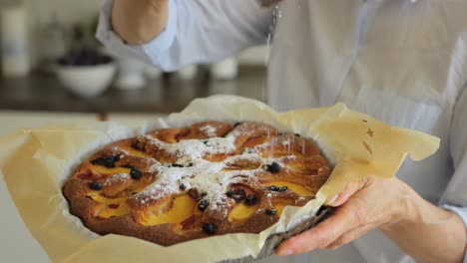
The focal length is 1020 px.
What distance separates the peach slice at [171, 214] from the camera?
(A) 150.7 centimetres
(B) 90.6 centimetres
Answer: B
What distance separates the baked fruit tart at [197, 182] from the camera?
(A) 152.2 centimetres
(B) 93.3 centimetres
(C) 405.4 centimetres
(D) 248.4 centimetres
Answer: B
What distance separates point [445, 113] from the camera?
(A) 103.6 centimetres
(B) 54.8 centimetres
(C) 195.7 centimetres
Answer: A
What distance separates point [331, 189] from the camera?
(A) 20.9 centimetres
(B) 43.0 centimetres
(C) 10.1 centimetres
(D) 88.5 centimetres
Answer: D
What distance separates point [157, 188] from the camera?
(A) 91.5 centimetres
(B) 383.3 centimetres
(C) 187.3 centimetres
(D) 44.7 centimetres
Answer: A
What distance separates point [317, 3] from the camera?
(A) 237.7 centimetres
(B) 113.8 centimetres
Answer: B
